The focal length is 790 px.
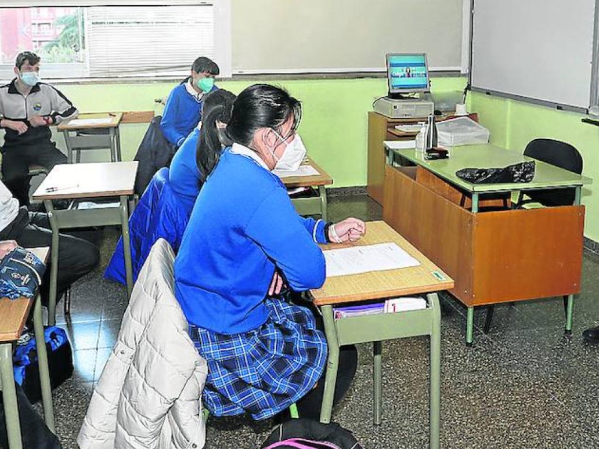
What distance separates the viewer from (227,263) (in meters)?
2.18

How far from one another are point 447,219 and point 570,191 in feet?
2.07

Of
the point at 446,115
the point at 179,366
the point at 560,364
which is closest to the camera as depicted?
the point at 179,366

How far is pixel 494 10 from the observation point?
633 cm

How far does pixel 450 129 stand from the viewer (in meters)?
4.69

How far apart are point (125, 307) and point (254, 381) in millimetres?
2282

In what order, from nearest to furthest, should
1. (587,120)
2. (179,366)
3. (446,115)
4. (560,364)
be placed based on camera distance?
(179,366)
(560,364)
(587,120)
(446,115)

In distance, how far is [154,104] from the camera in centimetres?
665

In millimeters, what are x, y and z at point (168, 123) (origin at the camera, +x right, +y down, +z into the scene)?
(-850, -656, 5144)

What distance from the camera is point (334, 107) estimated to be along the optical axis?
6.83m

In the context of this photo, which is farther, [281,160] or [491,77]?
[491,77]

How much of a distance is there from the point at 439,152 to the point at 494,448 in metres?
1.83

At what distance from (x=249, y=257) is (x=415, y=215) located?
2.26 m

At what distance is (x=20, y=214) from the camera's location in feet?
12.9

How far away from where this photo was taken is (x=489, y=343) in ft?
12.4

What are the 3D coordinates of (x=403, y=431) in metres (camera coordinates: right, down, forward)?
(0.39, 0.79, 2.99)

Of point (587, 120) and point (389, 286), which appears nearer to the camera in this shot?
point (389, 286)

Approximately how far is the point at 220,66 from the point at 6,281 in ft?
15.1

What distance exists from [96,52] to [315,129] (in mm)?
1926

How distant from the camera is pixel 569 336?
3.82 meters

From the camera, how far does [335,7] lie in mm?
6655

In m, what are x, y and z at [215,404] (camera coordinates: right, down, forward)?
(-0.23, 0.51, 2.24)

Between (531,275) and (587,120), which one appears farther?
(587,120)
